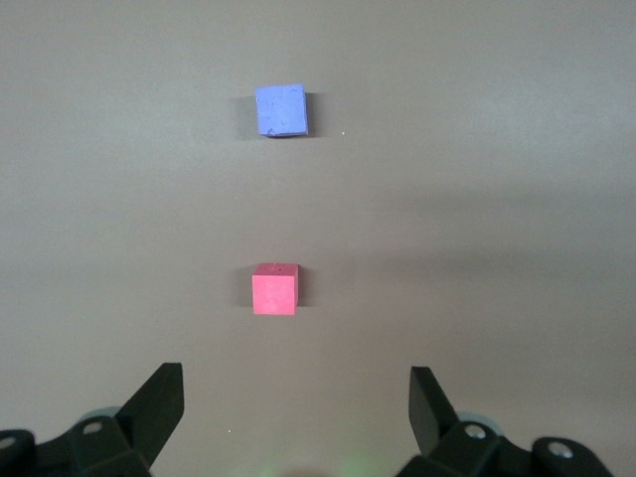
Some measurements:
Would you say the pinkish-red cube at column 274, row 289 or the spot at column 205, row 375 is farther from the camera? Tell me briefly.
Answer: That's the spot at column 205, row 375.
Would you say the purple cube at column 282, row 109 or the spot at column 296, row 341 is farther from the camera? Tell me briefly.
Answer: That's the spot at column 296, row 341.
Does the spot at column 301, row 363 sit beyond the 30 centimeters mark from the camera? True or false?
Answer: True.
Looking at this photo, what's the depth of the spot at column 386, row 226 (centimeters)? Tell me briefly.
Answer: Roughly 58.0 centimeters from the viewpoint.
Guess how far the spot at column 588, row 28 is from the lens. [centimeters] Tell me briefly.
Answer: The camera is 51.5 centimeters from the spot at column 588, row 28.
